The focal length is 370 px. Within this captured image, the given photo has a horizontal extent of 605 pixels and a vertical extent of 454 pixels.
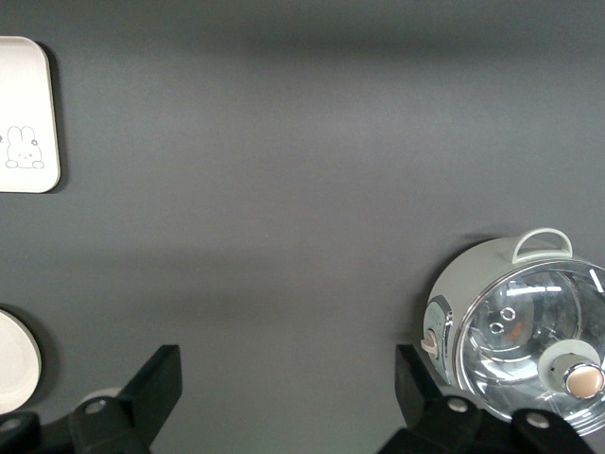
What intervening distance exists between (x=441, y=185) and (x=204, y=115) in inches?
14.54

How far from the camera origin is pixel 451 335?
460 millimetres

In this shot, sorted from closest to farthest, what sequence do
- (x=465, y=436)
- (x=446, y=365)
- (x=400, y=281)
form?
1. (x=465, y=436)
2. (x=446, y=365)
3. (x=400, y=281)

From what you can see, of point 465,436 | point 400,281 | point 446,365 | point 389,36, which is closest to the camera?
point 465,436

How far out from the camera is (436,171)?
546 millimetres

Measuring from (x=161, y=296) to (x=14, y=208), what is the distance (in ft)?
0.878

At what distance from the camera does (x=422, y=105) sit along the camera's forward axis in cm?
52.9

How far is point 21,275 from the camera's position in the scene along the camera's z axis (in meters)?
0.595

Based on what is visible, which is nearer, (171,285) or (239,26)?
(239,26)

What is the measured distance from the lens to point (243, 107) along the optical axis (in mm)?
536

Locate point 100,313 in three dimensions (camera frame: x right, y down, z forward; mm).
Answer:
(-339, 141, 603)

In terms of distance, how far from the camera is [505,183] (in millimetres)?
547

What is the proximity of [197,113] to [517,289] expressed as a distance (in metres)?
0.508

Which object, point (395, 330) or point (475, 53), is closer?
point (475, 53)

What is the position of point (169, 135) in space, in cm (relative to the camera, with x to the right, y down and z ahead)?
(-20.3, -13.9, 54.7)

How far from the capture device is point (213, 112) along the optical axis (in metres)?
0.538

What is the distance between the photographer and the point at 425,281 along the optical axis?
0.578 m

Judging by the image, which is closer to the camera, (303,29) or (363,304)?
(303,29)

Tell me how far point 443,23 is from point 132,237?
22.09 inches

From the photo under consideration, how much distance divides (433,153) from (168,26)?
425 mm

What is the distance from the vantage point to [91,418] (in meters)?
0.102

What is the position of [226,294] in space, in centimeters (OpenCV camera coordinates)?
(-12.7, 10.7, 59.1)

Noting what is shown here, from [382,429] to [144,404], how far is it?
0.616 m
